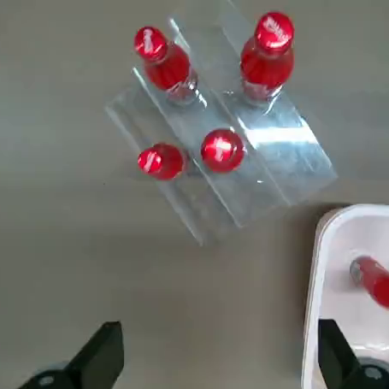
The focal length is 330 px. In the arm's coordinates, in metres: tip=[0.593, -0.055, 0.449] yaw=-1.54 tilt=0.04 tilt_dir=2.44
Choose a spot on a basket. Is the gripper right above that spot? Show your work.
Basket: at (314, 300)
Going straight down, the gripper lands at: (243, 202)
Error right in the picture ≈ 0.102 m
Error up in the picture ≈ -0.123 m
Picture right, in the arm's axes = (cos(yaw), sin(yaw)) = (cos(-1.54), sin(-1.54)) = (0.031, -1.000)
Picture up, in the arm's axes = (-sin(yaw), cos(yaw)) = (1.000, 0.031)
Move = error right × picture right + error up × picture up = 0.102 × (0.031, -1.000) + (-0.123) × (1.000, 0.031) = (-0.120, -0.106) m
New position = tip + move = (0.593, -0.055) + (-0.120, -0.106) = (0.473, -0.161) m
Length of the move = √((-0.120)² + (-0.106)²) = 0.160 m
Lined up (within 0.02 m)? 0.160 ≥ 0.02, so no
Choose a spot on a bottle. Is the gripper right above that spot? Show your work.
Bottle: at (384, 289)
Going straight down, the gripper lands at: (243, 202)
Error right in the picture ≈ 0.212 m
Error up in the picture ≈ -0.117 m
Picture right, in the arm's axes = (cos(yaw), sin(yaw)) = (cos(-1.54), sin(-1.54)) = (0.031, -1.000)
Picture up, in the arm's axes = (-sin(yaw), cos(yaw)) = (1.000, 0.031)
Move = error right × picture right + error up × picture up = 0.212 × (0.031, -1.000) + (-0.117) × (1.000, 0.031) = (-0.110, -0.216) m
New position = tip + move = (0.593, -0.055) + (-0.110, -0.216) = (0.483, -0.271) m
Length of the move = √((-0.110)² + (-0.216)²) = 0.242 m
Lined up (within 0.02 m)? 0.242 ≥ 0.02, so no
